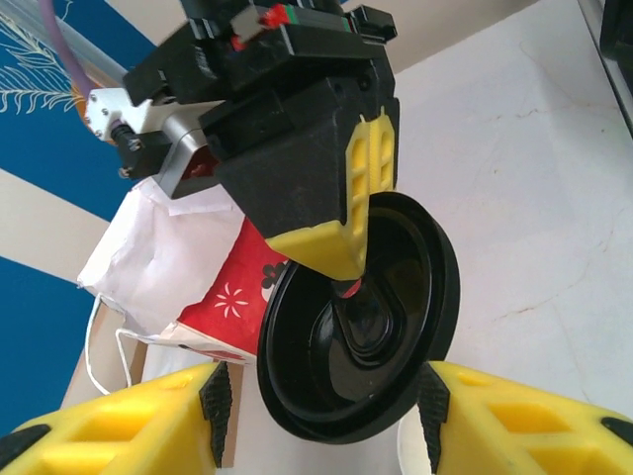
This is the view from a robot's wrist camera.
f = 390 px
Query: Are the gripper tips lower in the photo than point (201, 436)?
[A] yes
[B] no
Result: B
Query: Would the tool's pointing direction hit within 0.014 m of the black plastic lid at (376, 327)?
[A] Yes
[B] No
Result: B
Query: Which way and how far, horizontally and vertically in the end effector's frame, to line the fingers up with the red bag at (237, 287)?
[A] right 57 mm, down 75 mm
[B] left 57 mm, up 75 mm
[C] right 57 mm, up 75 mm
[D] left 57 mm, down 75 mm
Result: D
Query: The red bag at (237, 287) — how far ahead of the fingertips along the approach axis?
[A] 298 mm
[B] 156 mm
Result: B
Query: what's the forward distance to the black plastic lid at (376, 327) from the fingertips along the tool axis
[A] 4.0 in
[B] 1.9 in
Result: B
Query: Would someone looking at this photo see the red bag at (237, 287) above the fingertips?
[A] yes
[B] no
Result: A
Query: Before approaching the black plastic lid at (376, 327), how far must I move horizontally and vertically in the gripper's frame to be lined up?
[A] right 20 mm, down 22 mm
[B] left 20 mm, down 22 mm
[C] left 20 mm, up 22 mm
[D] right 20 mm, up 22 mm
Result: A
